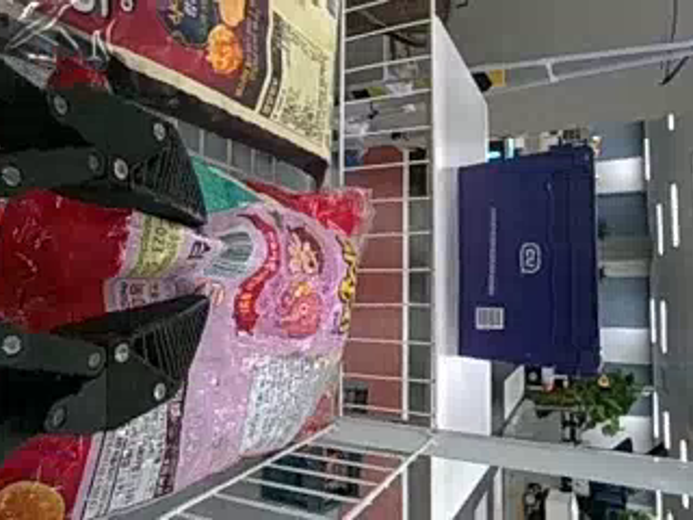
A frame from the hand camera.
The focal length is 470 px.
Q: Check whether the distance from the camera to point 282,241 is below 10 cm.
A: no
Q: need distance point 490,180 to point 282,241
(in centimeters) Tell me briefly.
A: Going straight from point 490,180 to point 282,241 covers 106.5 cm.
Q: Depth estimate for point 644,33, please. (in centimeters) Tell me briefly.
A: Point 644,33 has a depth from the camera of 172.9 cm.
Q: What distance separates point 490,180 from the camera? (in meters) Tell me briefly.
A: In camera coordinates, point 490,180 has a depth of 1.186 m.
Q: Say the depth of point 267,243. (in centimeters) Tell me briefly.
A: The distance from the camera to point 267,243 is 20.8 cm.
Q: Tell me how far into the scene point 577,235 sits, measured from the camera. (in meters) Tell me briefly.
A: Point 577,235 sits 1.057 m from the camera.
